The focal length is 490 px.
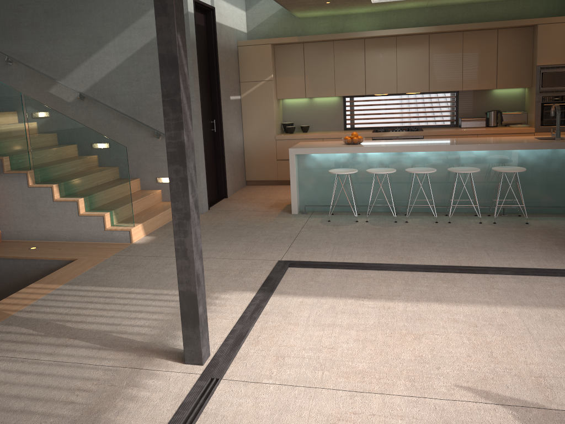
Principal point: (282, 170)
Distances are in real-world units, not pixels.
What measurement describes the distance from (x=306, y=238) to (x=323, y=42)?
13.7 feet

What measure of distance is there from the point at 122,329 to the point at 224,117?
476 centimetres

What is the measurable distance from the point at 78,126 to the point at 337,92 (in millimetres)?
4456

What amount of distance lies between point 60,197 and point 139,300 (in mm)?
2482

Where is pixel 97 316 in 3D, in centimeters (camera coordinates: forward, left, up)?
(377, 143, -112)

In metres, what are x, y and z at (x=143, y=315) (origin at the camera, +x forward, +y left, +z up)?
(3.74, 1.07, -1.11)

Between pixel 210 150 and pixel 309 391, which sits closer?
pixel 309 391

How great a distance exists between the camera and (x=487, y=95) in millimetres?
8312

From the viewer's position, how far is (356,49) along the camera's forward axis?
8289 millimetres

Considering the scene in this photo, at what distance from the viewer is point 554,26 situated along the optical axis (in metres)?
7.38

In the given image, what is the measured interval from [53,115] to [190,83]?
1799mm

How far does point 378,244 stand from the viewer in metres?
5.18

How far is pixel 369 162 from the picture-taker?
646 cm

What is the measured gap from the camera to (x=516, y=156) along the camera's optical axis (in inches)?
238

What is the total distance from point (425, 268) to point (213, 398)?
2.42m

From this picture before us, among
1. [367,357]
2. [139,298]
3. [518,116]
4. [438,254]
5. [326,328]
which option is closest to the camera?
[367,357]

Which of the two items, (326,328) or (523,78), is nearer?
(326,328)

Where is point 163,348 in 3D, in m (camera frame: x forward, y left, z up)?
(3.23, 0.79, -1.17)

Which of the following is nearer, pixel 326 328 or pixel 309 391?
pixel 309 391

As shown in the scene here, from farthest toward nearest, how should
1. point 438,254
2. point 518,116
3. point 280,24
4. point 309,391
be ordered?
point 280,24 → point 518,116 → point 438,254 → point 309,391

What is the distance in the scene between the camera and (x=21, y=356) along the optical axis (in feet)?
10.5

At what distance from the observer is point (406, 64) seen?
8.16 metres

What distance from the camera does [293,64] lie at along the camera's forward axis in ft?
28.1
